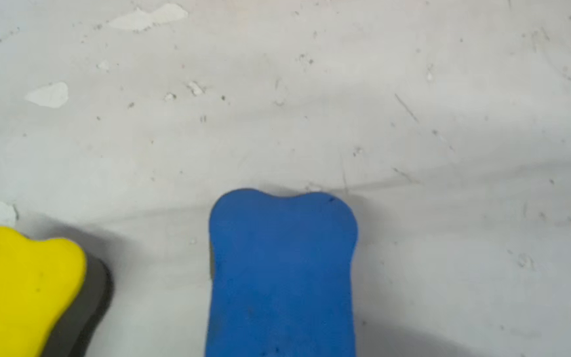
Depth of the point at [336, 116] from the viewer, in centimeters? It's 15.4 centimeters away.
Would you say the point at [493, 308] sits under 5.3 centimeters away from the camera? no
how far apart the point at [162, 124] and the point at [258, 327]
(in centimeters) I get 8.7 centimeters.
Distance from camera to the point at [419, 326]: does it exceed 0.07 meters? yes
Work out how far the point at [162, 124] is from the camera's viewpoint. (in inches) It's 6.2 inches away.
